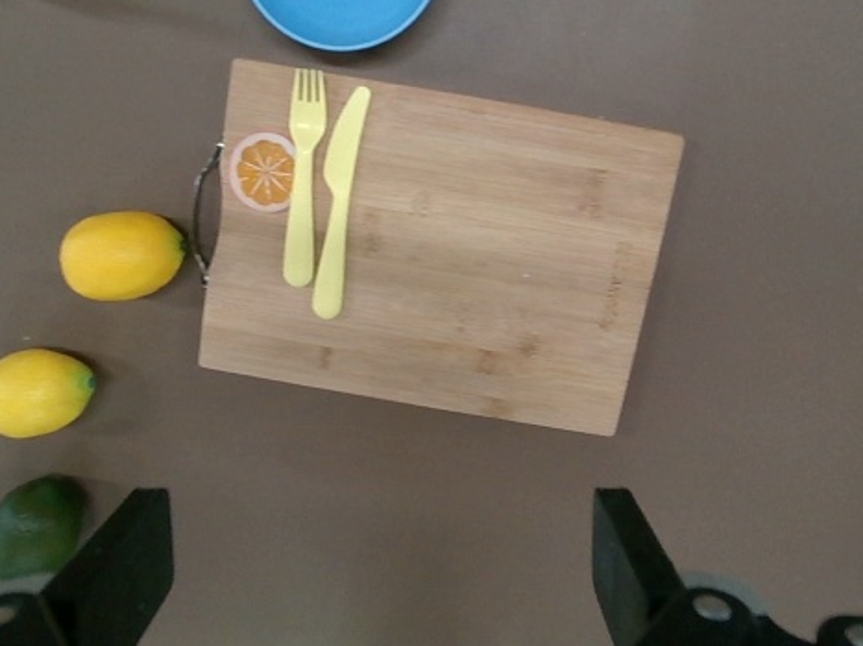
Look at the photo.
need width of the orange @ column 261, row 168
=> 1.9 inches
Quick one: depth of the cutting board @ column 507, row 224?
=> 20.8 inches
